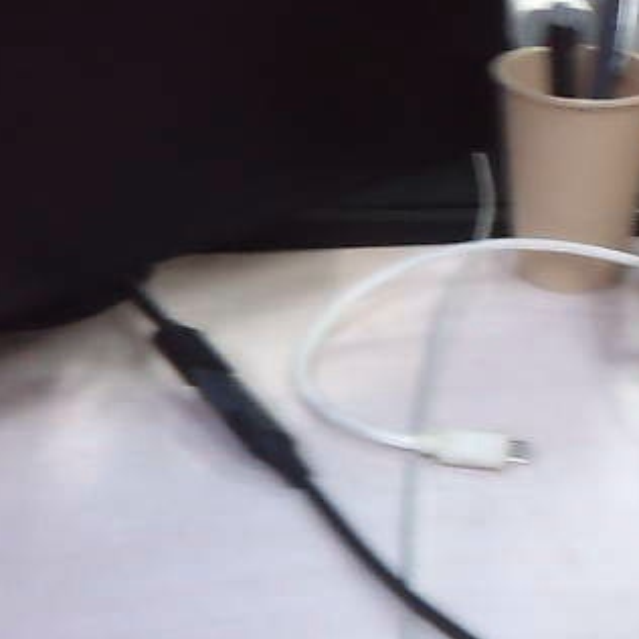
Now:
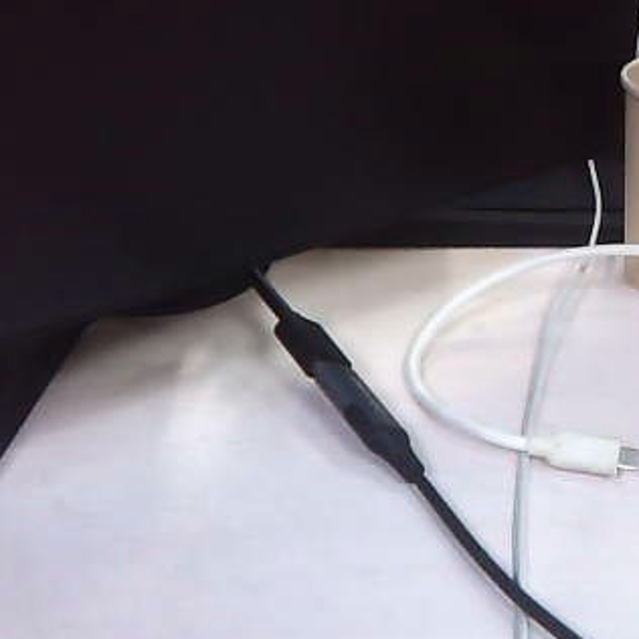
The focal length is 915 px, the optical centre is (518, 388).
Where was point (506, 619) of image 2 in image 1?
[394, 619]
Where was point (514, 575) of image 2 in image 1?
[404, 574]
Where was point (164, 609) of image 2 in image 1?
[37, 635]
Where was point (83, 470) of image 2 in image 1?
out of view
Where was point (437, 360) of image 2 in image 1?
[325, 362]
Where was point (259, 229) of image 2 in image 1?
[127, 237]
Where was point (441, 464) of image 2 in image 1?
[329, 467]
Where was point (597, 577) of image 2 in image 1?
[487, 571]
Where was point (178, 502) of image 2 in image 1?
[52, 523]
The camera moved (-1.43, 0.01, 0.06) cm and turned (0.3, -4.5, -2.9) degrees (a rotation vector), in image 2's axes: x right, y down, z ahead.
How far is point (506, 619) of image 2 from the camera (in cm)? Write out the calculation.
Same point in image 1: (394, 619)
Lens distortion: small
With the camera's turn undone = (394, 619) rotated by (-0.3, 4.5, 2.9) degrees = (455, 618)
Parallax in x = 455 − 506 = -51 px
Pixels from centre = 455 − 518 = -63 px
Depth = (focal length × move right − pixels from centre × move ahead) ÷ parallax = (915 × (-1.43) − (-63) × 0.06) ÷ (-51) = (-1308.45 − (-3.78)) ÷ (-51) = -1304.67 ÷ (-51) = 25.6 cm
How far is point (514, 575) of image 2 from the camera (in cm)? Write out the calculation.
Same point in image 1: (404, 574)
Lens distortion: small
With the camera's turn undone = (404, 574) rotated by (-0.3, 4.5, 2.9) degrees = (467, 574)
Parallax in x = 467 − 514 = -47 px
Pixels from centre = 467 − 518 = -51 px
Depth = (focal length × move right − pixels from centre × move ahead) ÷ parallax = (915 × (-1.43) − (-51) × 0.06) ÷ (-47) = (-1308.45 − (-3.06)) ÷ (-47) = -1305.39 ÷ (-47) = 27.8 cm
